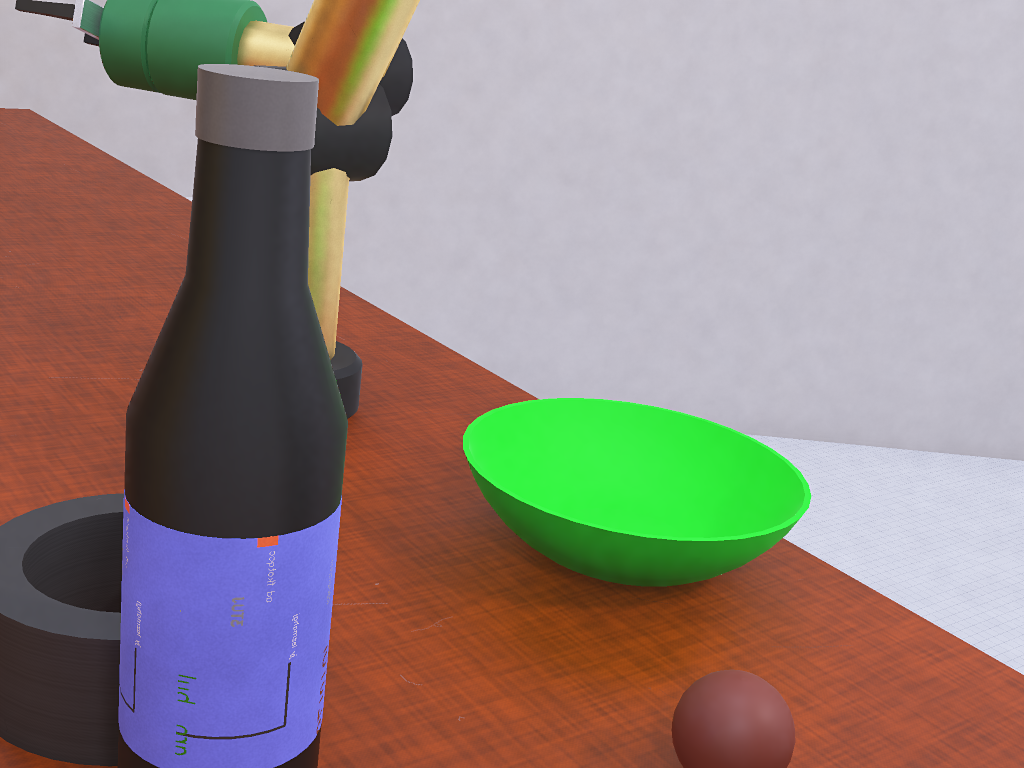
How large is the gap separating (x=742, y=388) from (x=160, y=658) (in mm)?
3051

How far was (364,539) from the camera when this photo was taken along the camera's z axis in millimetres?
572

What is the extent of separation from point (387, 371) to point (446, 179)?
2299mm

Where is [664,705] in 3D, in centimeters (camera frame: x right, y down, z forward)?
(6.0, 12.6, 47.2)

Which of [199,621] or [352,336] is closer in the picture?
[199,621]

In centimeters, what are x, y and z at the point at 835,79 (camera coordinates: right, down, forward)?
(81.4, -76.7, 302.6)

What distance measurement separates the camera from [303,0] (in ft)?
9.448

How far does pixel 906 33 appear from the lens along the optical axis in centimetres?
300.0

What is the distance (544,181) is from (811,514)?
3.475 feet

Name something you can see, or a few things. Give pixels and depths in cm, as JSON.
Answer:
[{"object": "bowl", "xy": [633, 488], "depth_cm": 64.6}, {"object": "bottle", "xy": [234, 459], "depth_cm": 30.6}]

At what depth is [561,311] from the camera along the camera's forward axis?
318.2 cm

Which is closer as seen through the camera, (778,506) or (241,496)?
(241,496)

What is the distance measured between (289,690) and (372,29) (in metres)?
0.376

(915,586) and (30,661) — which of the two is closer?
(30,661)

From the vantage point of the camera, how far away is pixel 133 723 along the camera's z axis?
34.1 cm

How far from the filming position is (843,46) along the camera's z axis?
3.000m

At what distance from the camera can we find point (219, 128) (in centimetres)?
29.5

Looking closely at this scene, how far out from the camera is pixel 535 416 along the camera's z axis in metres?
0.644
